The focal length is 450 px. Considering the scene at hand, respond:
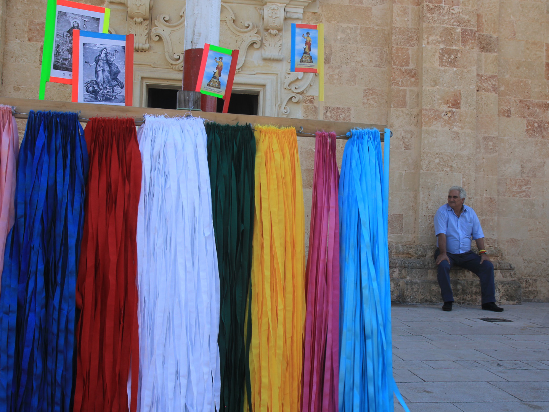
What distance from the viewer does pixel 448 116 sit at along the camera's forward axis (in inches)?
232

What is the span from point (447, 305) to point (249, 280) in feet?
12.9

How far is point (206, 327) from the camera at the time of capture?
1.59 m

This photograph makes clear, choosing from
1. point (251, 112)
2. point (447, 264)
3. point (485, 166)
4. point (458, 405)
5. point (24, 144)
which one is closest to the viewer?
point (24, 144)

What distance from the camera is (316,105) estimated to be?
588cm

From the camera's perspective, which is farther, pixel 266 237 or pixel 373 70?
pixel 373 70

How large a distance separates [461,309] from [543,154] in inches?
106

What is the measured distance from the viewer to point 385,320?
5.73 feet

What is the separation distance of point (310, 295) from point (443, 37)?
529 cm

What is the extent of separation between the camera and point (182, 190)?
1.65 metres

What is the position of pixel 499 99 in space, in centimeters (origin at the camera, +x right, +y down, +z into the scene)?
(307, -145, 621)

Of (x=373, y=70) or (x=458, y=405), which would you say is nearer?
(x=458, y=405)

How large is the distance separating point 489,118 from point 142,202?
5.74m

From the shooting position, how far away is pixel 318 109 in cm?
588

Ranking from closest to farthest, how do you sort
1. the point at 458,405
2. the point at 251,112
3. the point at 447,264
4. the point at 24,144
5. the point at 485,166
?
the point at 24,144, the point at 458,405, the point at 447,264, the point at 485,166, the point at 251,112

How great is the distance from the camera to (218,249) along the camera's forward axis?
169 centimetres

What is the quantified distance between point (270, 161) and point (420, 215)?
4520 millimetres

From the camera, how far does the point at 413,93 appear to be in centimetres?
601

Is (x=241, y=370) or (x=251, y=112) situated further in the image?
(x=251, y=112)

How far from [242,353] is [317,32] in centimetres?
163

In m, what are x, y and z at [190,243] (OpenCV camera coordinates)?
(-0.30, 0.14, 1.64)

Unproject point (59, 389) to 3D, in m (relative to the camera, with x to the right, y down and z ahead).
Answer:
(-0.71, 0.61, 1.50)

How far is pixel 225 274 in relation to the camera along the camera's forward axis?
1.67 metres
